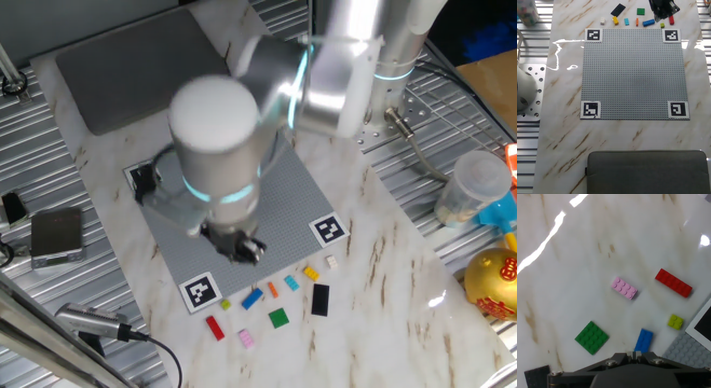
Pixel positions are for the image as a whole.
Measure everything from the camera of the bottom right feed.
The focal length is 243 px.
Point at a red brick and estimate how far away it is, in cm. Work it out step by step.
Pixel: (672, 282)
Edge pixels: (657, 273), (689, 293)
Apparent size = sqrt((689 - 657)^2 + (293 - 273)^2) = 38 px
Real size: about 4.9 cm
Depth = focal length * real size / apparent size = 243 * 4.9 / 38 = 31.3 cm
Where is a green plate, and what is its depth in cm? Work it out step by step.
Pixel: (592, 337)
Edge pixels: (583, 330), (601, 346)
Apparent size = sqrt((601 - 583)^2 + (346 - 330)^2) = 24 px
Real size: about 3.2 cm
Depth = focal length * real size / apparent size = 243 * 3.2 / 24 = 32.4 cm
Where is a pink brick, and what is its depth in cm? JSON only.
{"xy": [625, 287], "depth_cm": 31.4}
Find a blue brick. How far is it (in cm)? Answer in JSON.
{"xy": [643, 340], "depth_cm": 31.3}
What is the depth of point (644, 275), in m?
0.323
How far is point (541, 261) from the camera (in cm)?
32.5
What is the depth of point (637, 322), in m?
0.321
